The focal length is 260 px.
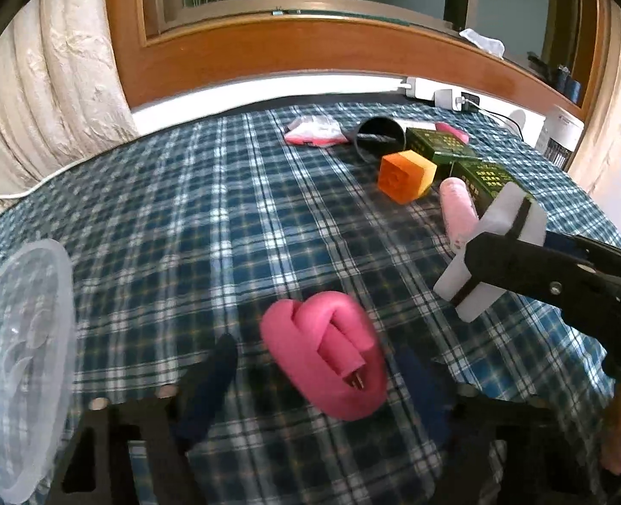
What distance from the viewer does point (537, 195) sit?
23.8 cm

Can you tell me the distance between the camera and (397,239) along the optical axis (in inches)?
7.03

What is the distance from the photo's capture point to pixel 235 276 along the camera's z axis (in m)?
0.157

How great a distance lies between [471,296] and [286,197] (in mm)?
158

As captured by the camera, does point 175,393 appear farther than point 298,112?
No

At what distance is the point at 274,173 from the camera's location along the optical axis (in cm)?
24.0

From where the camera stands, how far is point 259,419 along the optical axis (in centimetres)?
10.2

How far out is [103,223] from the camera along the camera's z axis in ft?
0.666

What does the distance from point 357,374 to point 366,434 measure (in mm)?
31

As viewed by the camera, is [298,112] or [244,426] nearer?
[244,426]

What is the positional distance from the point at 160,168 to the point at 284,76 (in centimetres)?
26.7

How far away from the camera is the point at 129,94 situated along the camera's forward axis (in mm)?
302

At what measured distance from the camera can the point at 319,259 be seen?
6.59 inches

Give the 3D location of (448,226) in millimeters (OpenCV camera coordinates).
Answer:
(97, -19, 168)

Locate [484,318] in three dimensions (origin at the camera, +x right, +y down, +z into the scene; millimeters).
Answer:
(108, 40, 135)

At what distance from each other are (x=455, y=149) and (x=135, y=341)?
31.4cm

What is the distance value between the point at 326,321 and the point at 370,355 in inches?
1.00

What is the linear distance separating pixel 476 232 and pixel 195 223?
0.613ft

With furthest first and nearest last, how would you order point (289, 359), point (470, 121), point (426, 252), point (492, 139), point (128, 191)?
point (470, 121), point (492, 139), point (128, 191), point (426, 252), point (289, 359)

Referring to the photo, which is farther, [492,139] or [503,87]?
[503,87]

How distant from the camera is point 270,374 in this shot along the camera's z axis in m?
0.117

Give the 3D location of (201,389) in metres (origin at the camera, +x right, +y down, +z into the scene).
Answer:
(-0.037, 0.045, 0.075)

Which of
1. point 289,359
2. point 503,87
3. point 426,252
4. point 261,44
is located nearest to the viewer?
point 289,359
